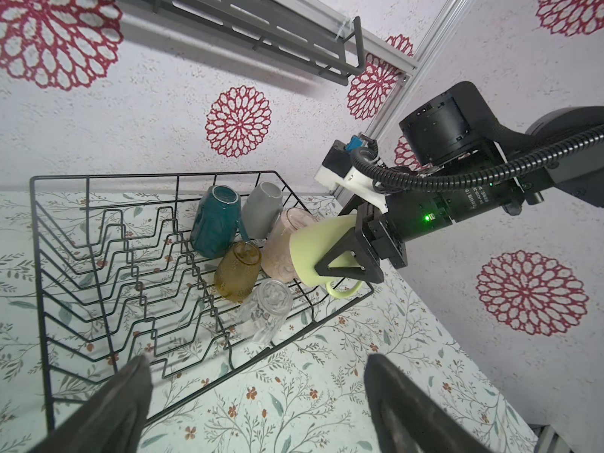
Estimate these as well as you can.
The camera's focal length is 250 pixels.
The distance from the camera to the spot at 15,114 is 33 cm.
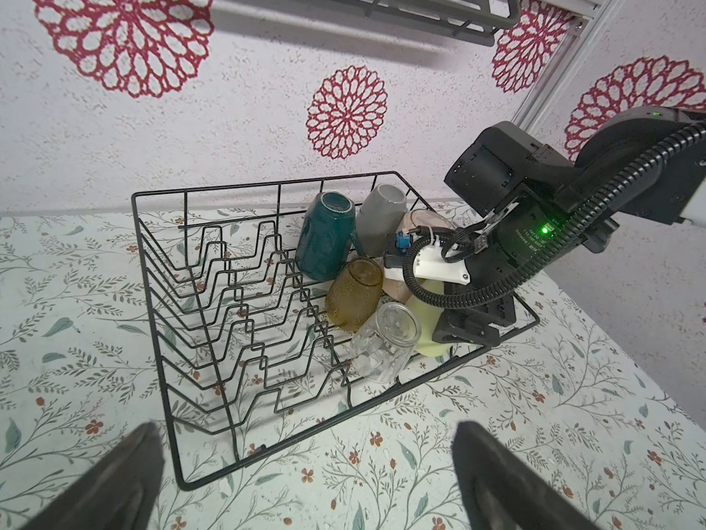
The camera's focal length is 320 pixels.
The distance from the camera to the spot at 633,178 is 22 cm.
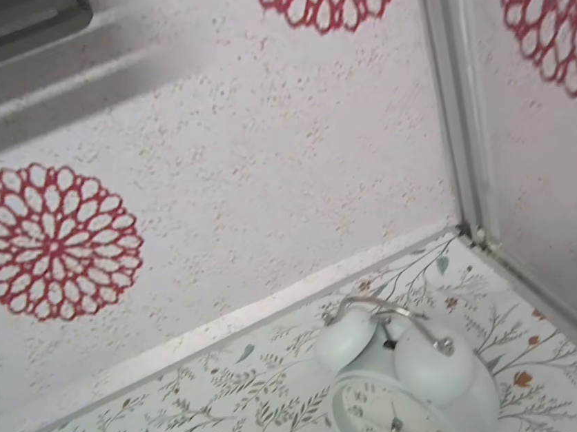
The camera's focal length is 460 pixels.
The distance from the camera to the spot at 264,50 is 49 cm.
